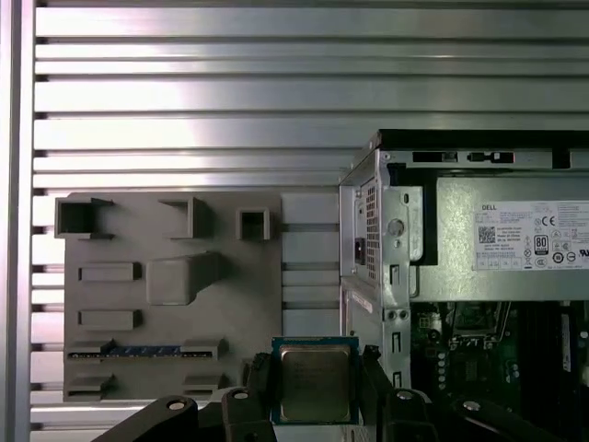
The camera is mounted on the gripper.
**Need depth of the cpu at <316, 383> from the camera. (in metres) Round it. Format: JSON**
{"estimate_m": 0.15}

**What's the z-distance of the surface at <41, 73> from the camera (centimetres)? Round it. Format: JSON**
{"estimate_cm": 38}

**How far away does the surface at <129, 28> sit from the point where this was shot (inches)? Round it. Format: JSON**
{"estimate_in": 15}

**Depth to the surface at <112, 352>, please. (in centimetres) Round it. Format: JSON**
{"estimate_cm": 35}

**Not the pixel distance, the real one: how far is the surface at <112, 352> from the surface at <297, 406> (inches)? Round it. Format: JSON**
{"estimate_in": 11}

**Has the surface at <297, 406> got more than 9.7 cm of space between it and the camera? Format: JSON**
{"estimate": true}

